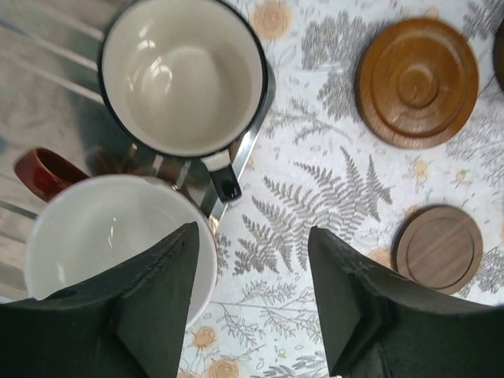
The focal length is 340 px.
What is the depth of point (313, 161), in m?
0.293
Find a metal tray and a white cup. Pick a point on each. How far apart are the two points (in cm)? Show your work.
Metal tray: at (12, 98), depth ≈ 25.5 cm
White cup: at (183, 74), depth ≈ 26.6 cm
Offset in the image plane ≈ 13.0 cm
Depth offset = 26.6 - 25.5 = 1.1 cm
Total distance = sqrt(offset in the image plane^2 + depth offset^2) = sqrt(13.0^2 + 1.1^2) = 13.0 cm
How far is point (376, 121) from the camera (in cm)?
28.5
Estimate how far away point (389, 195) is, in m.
0.306
